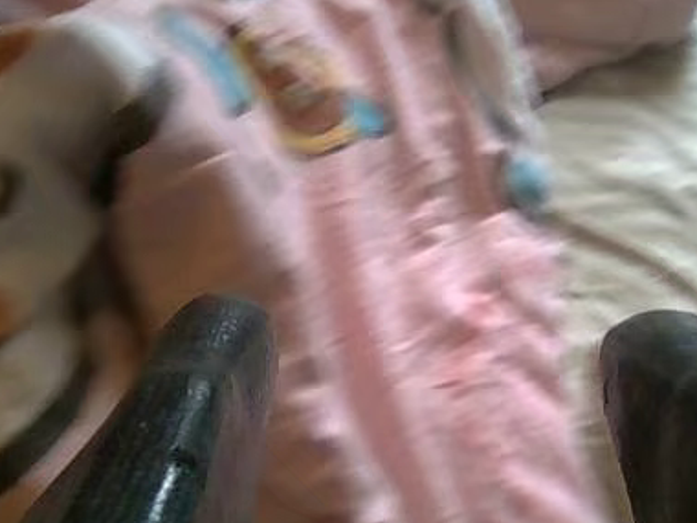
(1) Give the 3D distance separating pixel 44,200 and pixel 131,224. A rough figure will do.
Solution: Around 25 millimeters, point to point.
(2) Which has the larger distance to the camera, pixel 340,467 or pixel 688,360?
Solution: Pixel 340,467, it's more distant.
(3) Find the distance between pixel 510,105 and pixel 398,329. A rough figure will do.
Solution: Around 167 millimeters, point to point.
